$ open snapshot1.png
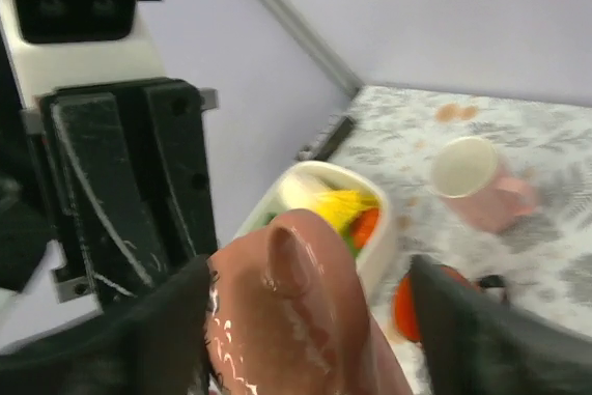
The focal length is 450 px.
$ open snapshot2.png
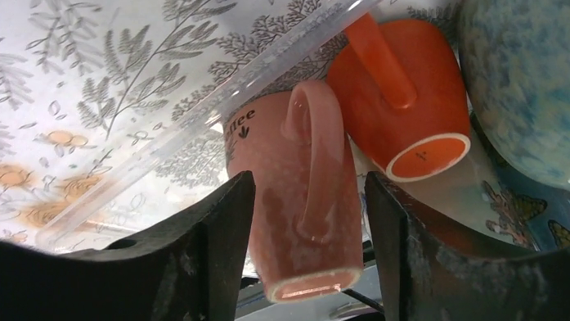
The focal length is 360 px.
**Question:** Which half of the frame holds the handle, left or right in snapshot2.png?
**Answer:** right

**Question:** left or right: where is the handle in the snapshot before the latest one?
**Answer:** right

